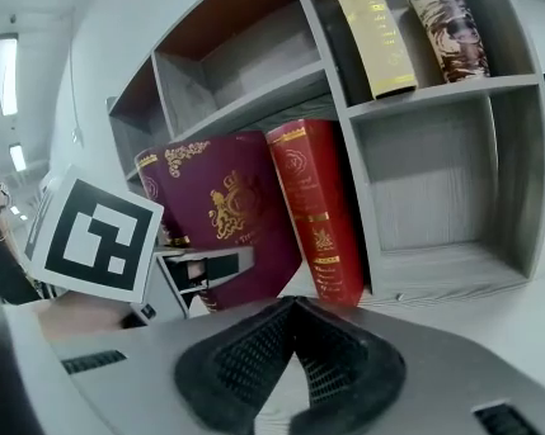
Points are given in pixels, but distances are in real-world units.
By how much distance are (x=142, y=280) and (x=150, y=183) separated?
0.315 feet

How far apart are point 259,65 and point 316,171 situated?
0.307 meters

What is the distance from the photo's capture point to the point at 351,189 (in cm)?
25.7

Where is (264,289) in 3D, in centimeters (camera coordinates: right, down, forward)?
(-1.1, 9.1, 23.7)

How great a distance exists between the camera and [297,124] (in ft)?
0.601

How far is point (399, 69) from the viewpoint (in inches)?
4.83

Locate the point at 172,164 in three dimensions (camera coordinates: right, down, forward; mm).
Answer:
(-93, -47, 166)

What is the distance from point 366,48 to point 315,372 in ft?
0.853

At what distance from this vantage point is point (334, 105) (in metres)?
0.287

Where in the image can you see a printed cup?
(449, 23)

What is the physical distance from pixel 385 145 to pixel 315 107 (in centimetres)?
14.4

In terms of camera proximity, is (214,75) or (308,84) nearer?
(308,84)

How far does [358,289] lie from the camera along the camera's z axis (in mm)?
271

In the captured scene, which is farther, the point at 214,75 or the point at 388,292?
the point at 214,75

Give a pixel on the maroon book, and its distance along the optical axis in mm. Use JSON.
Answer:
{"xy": [221, 212], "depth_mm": 206}

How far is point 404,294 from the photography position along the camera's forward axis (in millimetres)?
243

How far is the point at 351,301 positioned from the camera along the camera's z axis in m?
0.251

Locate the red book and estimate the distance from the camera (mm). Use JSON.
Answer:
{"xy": [315, 207], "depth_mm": 209}

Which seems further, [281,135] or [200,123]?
[200,123]

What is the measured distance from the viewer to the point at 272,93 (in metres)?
0.229
